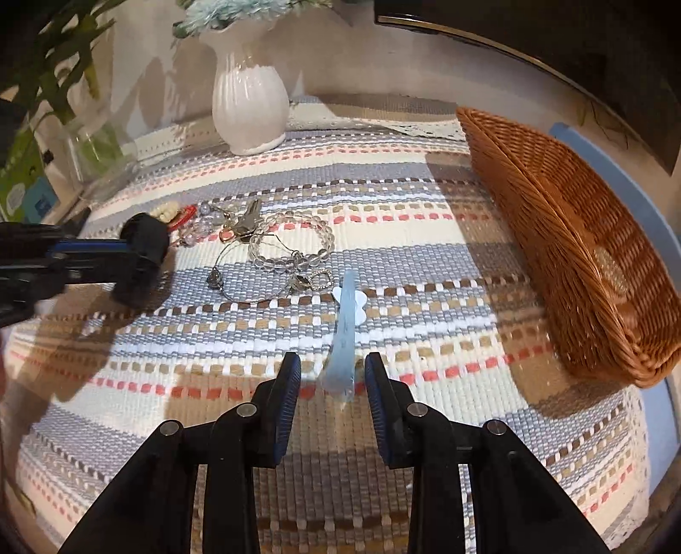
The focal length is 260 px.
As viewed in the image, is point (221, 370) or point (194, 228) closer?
point (221, 370)

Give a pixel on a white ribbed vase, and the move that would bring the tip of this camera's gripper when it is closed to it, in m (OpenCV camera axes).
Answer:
[249, 107], offset (-0.094, -0.235, 0.092)

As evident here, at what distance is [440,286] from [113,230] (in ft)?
1.118

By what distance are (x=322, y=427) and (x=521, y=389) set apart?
0.112 metres

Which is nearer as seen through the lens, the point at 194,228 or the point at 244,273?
the point at 244,273

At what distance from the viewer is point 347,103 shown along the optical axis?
1.047 ft

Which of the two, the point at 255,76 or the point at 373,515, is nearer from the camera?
the point at 373,515

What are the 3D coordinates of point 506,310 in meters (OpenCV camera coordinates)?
(0.111, 0.012, 0.144)

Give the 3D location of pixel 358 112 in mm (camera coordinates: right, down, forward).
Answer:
(34, -261, 319)

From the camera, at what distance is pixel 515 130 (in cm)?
20.5

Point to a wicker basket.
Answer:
(570,239)

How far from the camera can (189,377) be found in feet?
0.420

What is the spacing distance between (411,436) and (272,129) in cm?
31.8

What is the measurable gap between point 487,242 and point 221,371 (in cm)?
20.7

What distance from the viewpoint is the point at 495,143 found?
15.1cm

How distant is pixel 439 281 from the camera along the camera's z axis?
159 millimetres

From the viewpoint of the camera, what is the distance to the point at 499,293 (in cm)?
15.2

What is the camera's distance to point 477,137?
0.542ft

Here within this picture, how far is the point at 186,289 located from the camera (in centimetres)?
16.5

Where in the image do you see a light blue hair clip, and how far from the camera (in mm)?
(347,337), 140 mm
